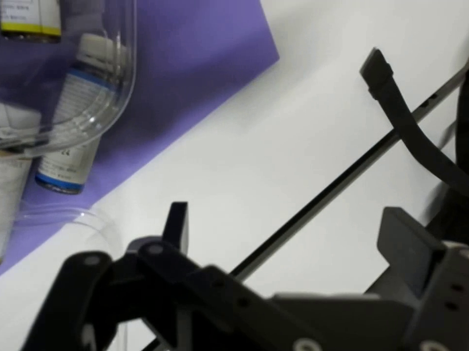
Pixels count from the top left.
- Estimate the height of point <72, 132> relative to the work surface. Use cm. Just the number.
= 2.2
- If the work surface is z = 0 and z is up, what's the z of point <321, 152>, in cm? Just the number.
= 0.0
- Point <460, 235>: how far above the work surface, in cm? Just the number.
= 4.6
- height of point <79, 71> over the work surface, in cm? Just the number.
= 2.0
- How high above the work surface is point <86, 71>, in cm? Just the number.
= 2.2
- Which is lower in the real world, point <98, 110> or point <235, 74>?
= point <235, 74>
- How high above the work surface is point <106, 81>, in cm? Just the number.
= 2.4
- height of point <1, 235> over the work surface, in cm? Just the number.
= 2.3
